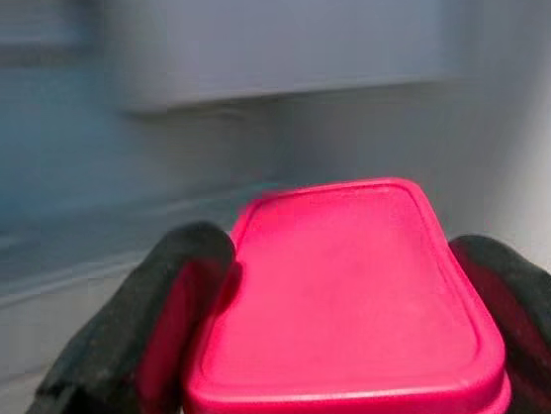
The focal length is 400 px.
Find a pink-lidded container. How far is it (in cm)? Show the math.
Position in the image: (349, 338)
Opposite edges: (210, 315), (489, 315)
Apparent span = 489 - 210 = 279 px
Physical span: about 5.5 cm
Distance from the camera = focal length * physical span / apparent span = 400 * 5.5 / 279 = 7.9 cm
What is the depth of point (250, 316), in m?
0.084
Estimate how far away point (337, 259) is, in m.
0.100
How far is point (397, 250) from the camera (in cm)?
9.9
